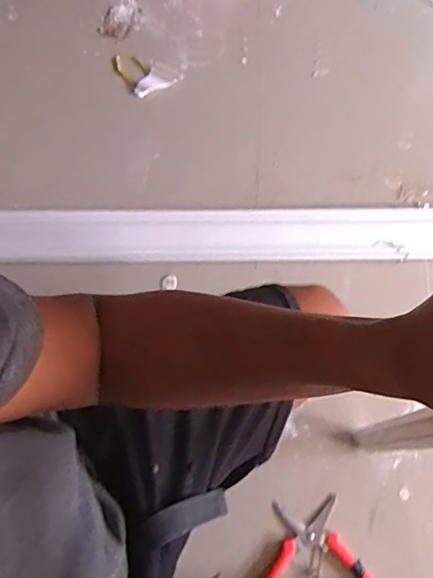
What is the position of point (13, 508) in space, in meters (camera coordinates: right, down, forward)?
(-0.097, 0.105, 0.289)

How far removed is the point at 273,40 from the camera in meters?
0.97

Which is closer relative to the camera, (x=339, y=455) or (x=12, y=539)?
(x=12, y=539)

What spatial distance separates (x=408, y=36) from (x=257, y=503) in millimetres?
987

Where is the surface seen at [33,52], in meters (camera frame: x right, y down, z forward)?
(-0.459, -0.609, 1.193)

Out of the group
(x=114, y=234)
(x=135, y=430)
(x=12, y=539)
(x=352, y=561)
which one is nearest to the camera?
(x=12, y=539)

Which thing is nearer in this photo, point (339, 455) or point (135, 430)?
point (135, 430)

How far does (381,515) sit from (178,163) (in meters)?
0.71

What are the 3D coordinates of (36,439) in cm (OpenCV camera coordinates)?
(-10.6, 8.7, 34.4)

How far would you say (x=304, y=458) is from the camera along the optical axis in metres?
0.80

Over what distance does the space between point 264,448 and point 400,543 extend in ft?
1.10

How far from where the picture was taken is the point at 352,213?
82.9 cm

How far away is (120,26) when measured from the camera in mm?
1064

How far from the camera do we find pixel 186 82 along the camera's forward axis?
998mm

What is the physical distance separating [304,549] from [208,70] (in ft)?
3.01

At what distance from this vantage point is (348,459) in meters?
0.78

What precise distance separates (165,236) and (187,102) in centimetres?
33.1

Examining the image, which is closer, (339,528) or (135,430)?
(135,430)

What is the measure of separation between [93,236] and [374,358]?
74.5 cm

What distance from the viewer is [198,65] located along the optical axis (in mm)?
1011

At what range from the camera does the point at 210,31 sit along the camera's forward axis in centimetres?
101.1

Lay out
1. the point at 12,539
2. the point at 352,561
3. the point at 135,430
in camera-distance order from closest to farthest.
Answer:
the point at 12,539 → the point at 135,430 → the point at 352,561

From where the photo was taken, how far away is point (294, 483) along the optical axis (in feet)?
2.60
